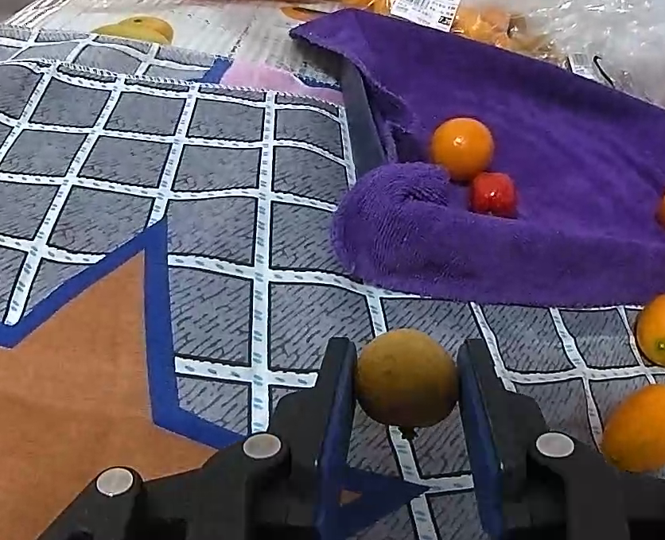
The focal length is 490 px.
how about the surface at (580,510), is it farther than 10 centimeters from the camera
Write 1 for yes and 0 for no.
0

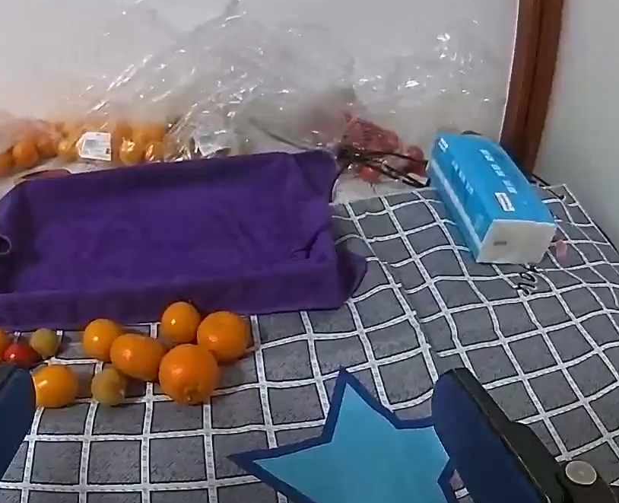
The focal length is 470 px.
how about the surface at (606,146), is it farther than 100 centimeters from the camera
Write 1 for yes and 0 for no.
0

